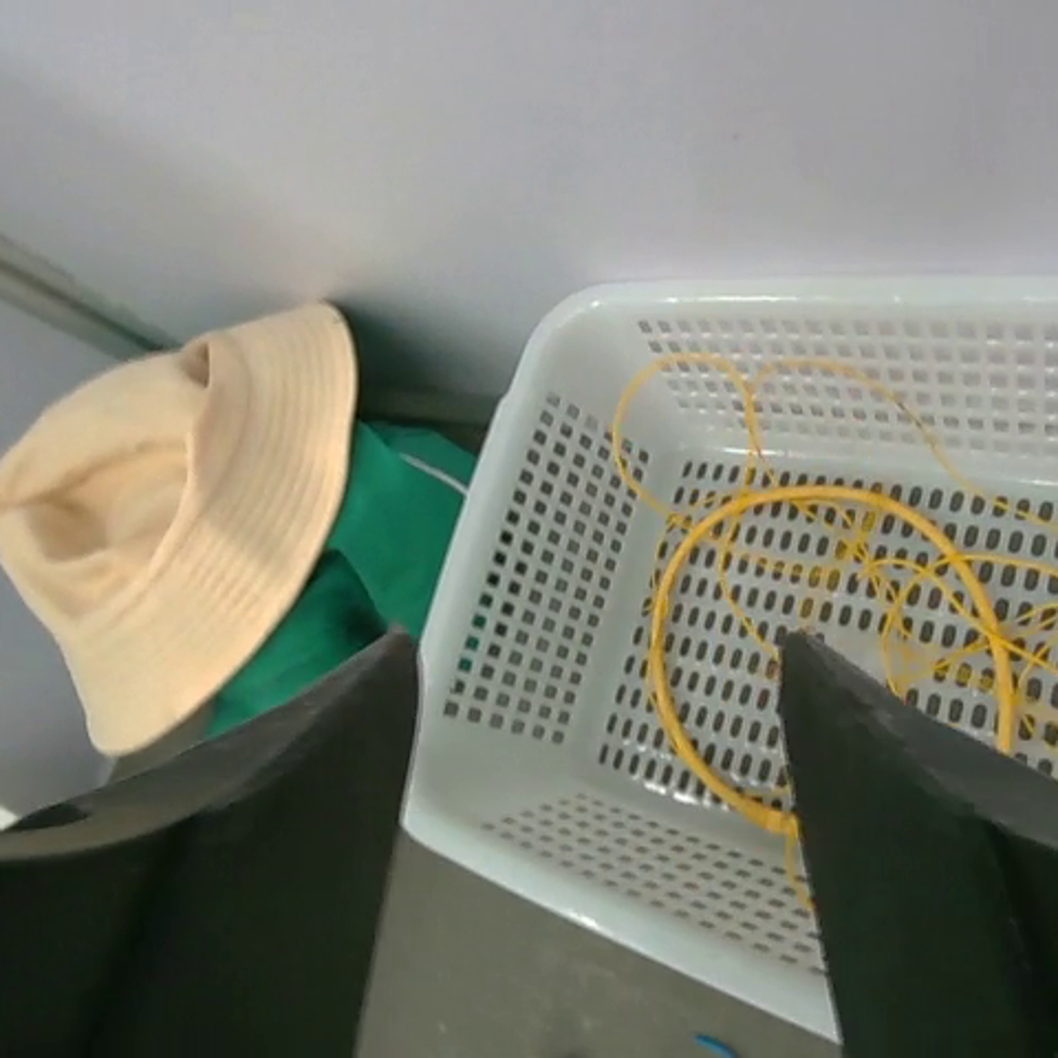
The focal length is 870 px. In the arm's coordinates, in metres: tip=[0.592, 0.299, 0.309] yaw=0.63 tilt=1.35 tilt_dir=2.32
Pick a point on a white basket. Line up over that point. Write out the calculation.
White basket: pixel (580, 309)
Going straight down, the gripper lands at: (902, 829)
Gap right in the image ≈ -0.096 m
Gap up in the image ≈ 0.230 m
Image right, in the arm's axes = (cos(yaw), sin(yaw)) = (cos(0.63), sin(0.63)) = (0.808, 0.589)
Image up, in the arm's axes = (-sin(yaw), cos(yaw)) = (-0.589, 0.808)
Move = gap right * image right + gap up * image up = -0.096 * (0.808, 0.589) + 0.230 * (-0.589, 0.808) = (-0.213, 0.129) m
New position = tip + move = (0.592, 0.299) + (-0.213, 0.129) = (0.379, 0.428) m
Length of the move = sqrt((-0.213)^2 + 0.129^2) = 0.249 m
Lined up before the move (within 0.02 m)? 0.249 >= 0.02, so no
